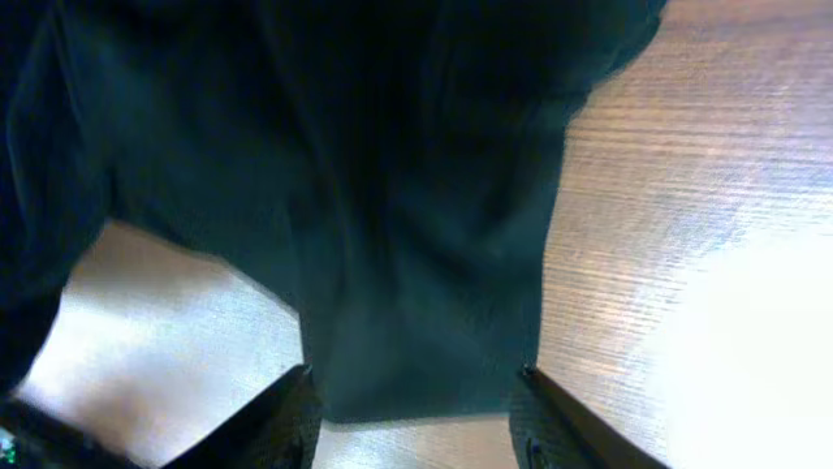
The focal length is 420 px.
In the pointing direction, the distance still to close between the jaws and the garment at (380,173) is 6 centimetres.
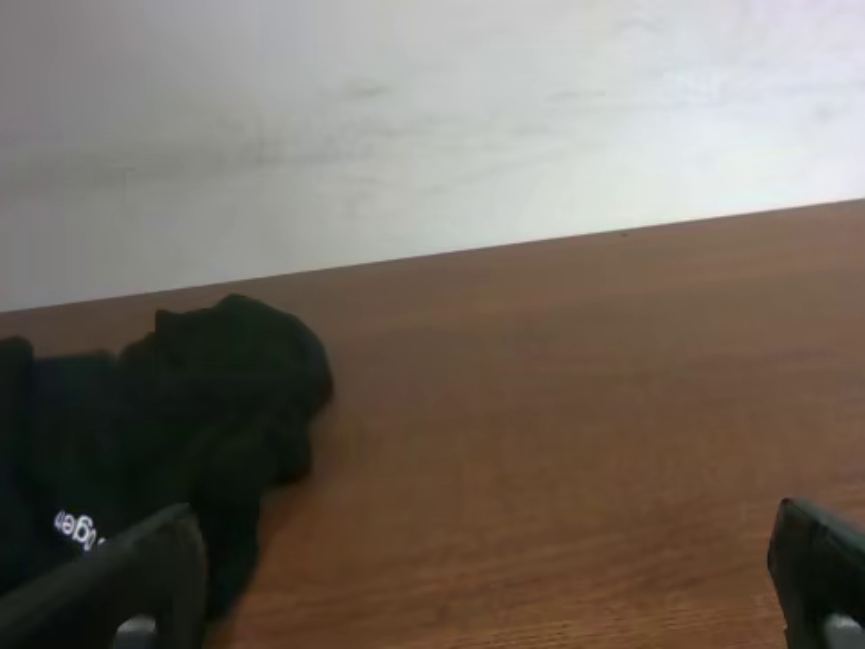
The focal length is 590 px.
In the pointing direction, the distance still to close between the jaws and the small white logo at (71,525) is 12 centimetres.
